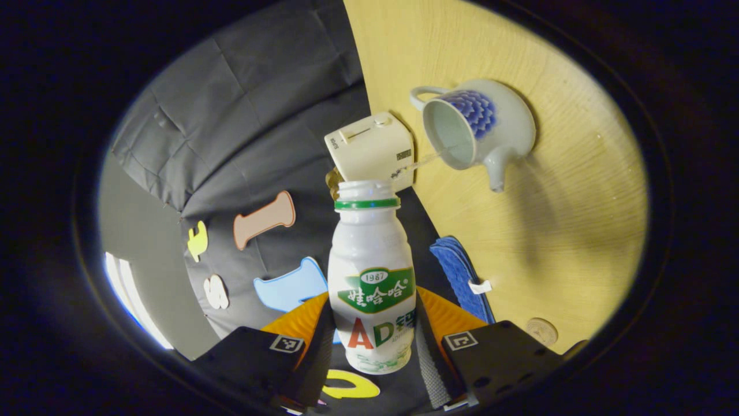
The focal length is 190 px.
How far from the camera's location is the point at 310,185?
2.016ft

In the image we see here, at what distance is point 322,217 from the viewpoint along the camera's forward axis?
1.884 ft

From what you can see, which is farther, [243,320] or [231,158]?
[231,158]

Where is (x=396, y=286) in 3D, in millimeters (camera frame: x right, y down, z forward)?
(16, 49, 97)

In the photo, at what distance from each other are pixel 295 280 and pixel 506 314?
0.62 m

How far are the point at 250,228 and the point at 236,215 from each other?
0.12 metres

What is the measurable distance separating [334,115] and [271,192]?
1.395 ft

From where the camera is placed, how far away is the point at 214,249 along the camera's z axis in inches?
24.87

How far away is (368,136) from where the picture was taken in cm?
33.2

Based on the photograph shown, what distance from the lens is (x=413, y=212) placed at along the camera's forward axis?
55.0cm

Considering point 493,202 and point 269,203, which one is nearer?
point 493,202

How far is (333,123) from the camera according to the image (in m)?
0.64

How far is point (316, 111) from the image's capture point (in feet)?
2.09

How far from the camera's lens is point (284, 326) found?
81 millimetres

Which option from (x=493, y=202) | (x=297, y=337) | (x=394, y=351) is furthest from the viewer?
(x=493, y=202)

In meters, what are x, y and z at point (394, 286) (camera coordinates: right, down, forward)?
(0.015, 0.048, 0.096)

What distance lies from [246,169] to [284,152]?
0.22m

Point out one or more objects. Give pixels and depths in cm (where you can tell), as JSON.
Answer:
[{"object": "white water bottle", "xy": [372, 277]}, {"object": "cream toaster", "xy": [372, 149], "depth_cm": 32.8}, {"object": "round brown coaster", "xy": [542, 331]}, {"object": "folded blue cloth", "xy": [458, 272]}, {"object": "wooden table", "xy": [566, 231]}, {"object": "open white-and-blue teapot", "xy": [476, 127]}]
